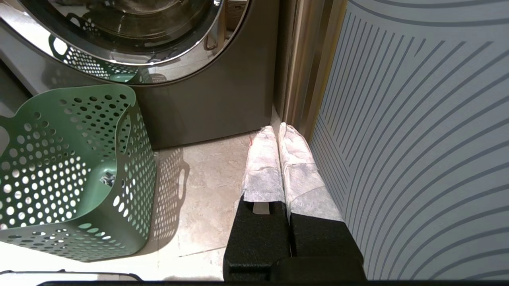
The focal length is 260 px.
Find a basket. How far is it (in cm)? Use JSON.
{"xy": [71, 179], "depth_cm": 73.6}
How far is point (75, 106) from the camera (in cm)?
68.5
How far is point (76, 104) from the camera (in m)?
0.680
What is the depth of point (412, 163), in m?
0.231
